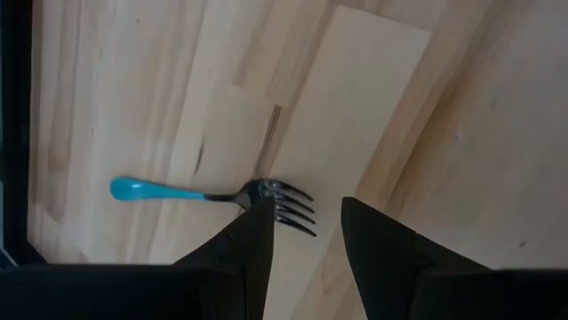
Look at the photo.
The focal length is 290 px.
Input: I want to know how far the spot at 239,256 is from the camera. Report lengths in metres. Digits only.
Output: 0.062
Input: Does the spot at 529,105 appear closer to the camera than the spot at 216,145 in this picture? (yes/no)
Output: yes
Input: Which sits closer to the camera, the spot at 514,148 or the spot at 61,196, in this frame?
Output: spot at 514,148
Input: What depth would a depth sensor at the camera report for the spot at 327,77, in metres? Digits only.
Output: 0.130
Input: Judging from the image, how far is the spot at 514,148 from the spot at 529,105, in metres? Digits only.
Output: 0.016
Input: the depth at the spot at 212,41, in metres? Digits only.
Output: 0.155
